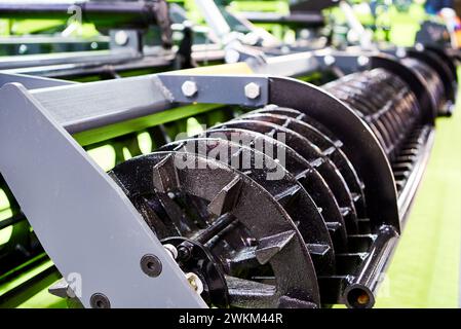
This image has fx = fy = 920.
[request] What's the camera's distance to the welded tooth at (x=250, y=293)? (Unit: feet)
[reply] 5.8 ft.
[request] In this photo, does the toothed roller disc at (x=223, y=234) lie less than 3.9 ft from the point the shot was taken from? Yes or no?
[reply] No.
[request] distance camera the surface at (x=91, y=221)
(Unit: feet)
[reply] 5.4 ft.
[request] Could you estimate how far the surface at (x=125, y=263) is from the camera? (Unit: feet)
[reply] 5.3 ft.
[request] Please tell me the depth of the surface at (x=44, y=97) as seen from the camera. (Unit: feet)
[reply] 5.8 ft.
